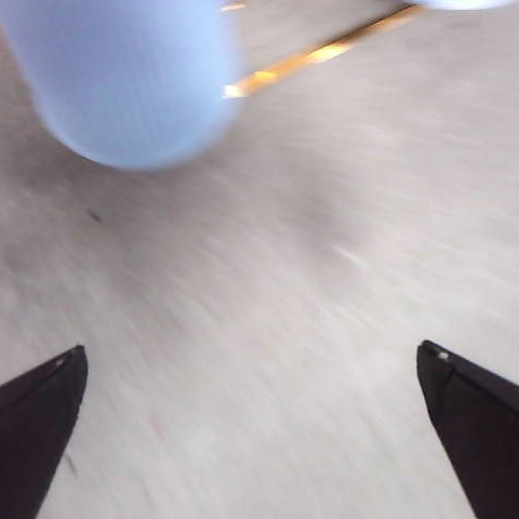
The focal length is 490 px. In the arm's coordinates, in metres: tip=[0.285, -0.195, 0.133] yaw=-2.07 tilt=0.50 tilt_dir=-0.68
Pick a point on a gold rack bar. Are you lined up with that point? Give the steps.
Gold rack bar: pixel (321, 55)
Going straight down, the gripper lands at: (230, 343)
Offset right in the picture: about 0.050 m
Offset up in the picture: about 0.156 m
Picture right, in the arm's axes = (cos(yaw), sin(yaw)) = (cos(-2.07), sin(-2.07)) = (-0.479, -0.878)
Picture up, in the arm's axes = (-sin(yaw), cos(yaw)) = (0.878, -0.479)
Move = offset right * picture right + offset up * picture up = 0.050 * (-0.479, -0.878) + 0.156 * (0.878, -0.479) = (0.113, -0.119) m
Goal = tip + move = (0.285, -0.195) + (0.113, -0.119) = (0.398, -0.314) m
Length of the move = sqrt(0.113^2 + (-0.119)^2) = 0.164 m
Lined up (within 0.02 m)? 0.164 >= 0.02, so no
